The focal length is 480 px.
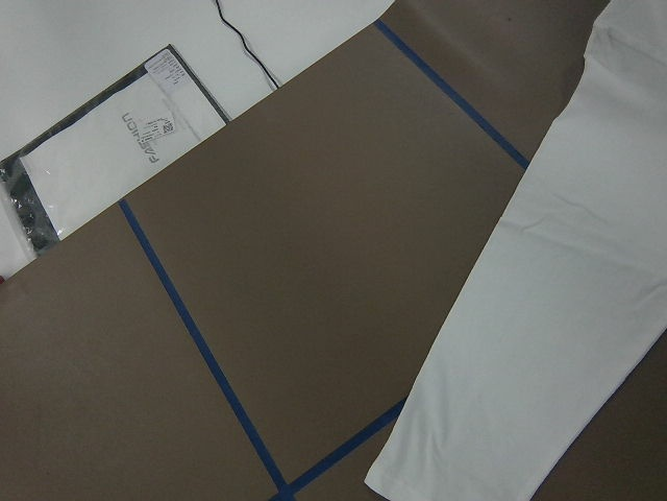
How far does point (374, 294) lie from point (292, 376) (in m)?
0.120

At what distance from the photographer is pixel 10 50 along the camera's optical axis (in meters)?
0.897

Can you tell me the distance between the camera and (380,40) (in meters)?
0.620

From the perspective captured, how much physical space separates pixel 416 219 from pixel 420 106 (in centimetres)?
14.5

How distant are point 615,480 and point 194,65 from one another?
795 millimetres

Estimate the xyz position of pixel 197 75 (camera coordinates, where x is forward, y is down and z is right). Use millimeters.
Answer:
(794, -291, -224)

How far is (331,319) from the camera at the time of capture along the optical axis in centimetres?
51.3

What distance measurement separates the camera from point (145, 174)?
2.445 ft

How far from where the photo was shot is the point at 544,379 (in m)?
0.456

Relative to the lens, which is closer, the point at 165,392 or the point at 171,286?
the point at 165,392

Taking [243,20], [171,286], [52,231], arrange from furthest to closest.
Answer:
[243,20]
[52,231]
[171,286]

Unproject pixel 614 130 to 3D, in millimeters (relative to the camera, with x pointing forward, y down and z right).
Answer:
(523, -132, 303)

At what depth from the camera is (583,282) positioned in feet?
1.569

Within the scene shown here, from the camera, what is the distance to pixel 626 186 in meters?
0.501

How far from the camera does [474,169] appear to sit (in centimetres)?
53.9

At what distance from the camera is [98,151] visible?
78.1cm

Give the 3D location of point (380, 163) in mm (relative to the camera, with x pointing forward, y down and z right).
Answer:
(563, -104, 54)

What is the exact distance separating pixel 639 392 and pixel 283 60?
0.653m

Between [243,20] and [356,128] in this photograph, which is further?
[243,20]

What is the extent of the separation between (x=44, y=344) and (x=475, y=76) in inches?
23.54

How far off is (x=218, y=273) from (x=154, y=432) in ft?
0.589

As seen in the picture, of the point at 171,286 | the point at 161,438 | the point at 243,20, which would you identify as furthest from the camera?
the point at 243,20

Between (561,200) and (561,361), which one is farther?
(561,200)
